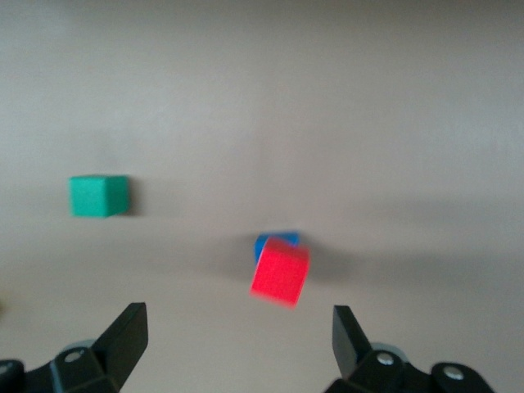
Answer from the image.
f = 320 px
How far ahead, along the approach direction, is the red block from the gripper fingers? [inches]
5.9

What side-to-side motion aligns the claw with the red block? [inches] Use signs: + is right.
+1.1

